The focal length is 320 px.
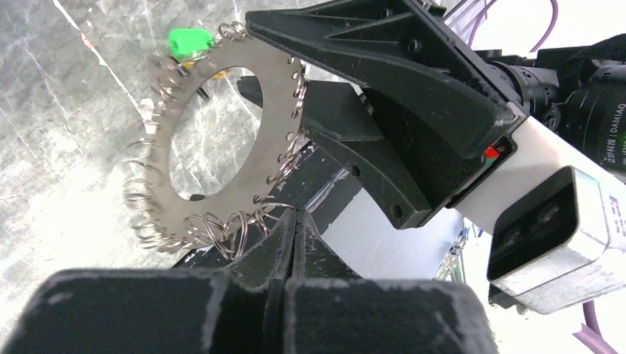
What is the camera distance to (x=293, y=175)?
0.374 m

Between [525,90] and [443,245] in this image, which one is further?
[443,245]

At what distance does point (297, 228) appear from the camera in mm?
114

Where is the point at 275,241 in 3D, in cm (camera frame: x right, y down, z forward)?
(-1.2, 2.0, 10.2)

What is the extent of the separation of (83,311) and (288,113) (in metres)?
0.141

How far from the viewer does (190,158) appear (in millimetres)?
287

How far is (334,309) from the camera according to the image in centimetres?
3.2

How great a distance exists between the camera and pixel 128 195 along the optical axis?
25.7cm

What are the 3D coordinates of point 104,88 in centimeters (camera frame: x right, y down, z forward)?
(-15.2, -6.6, 23.1)

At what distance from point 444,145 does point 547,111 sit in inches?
2.85

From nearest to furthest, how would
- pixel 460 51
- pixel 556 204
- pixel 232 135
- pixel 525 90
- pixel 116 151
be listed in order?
pixel 556 204 → pixel 460 51 → pixel 525 90 → pixel 116 151 → pixel 232 135

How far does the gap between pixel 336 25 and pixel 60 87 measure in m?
0.193

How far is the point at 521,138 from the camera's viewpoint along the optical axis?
131 mm

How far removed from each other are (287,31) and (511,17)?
0.661 m

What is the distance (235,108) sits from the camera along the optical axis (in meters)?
0.307

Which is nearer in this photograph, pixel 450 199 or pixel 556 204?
pixel 556 204

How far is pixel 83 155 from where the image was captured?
23.1 centimetres

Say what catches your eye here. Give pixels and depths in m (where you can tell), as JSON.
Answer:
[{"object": "keyring", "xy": [157, 133]}, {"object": "green tag", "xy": [188, 40], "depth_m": 0.246}]
